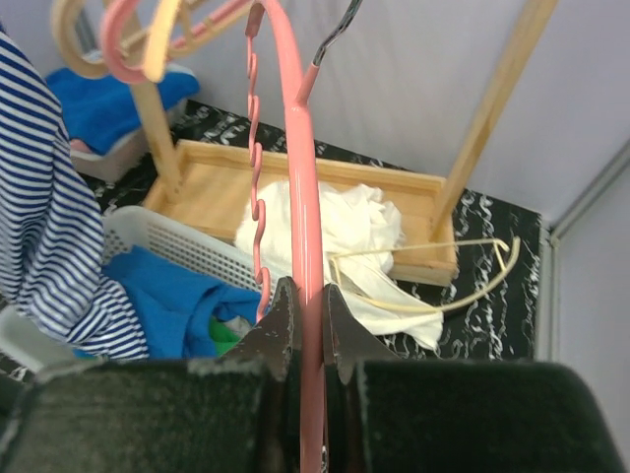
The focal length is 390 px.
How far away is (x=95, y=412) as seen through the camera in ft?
0.10

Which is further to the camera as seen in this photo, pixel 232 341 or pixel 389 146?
pixel 389 146

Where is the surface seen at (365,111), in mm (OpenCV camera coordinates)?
(100, -275, 822)

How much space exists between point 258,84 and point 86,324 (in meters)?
0.65

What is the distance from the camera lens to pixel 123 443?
0.03 meters

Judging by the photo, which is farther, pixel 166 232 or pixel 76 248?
pixel 166 232

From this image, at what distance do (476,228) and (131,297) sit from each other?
25.49 inches

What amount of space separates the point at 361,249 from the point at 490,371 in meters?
0.61

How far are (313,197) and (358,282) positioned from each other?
49.9 centimetres

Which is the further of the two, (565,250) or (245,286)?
(565,250)

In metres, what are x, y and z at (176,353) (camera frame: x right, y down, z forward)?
(-0.170, 0.135, 0.459)

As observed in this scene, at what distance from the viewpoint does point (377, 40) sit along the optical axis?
0.70 m

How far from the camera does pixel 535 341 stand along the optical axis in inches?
25.37

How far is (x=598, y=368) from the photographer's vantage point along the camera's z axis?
1.829 ft

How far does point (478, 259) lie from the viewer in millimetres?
741

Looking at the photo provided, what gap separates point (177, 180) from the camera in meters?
0.75

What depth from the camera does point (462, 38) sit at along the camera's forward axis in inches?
25.50

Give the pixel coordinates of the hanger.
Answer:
(303, 177)
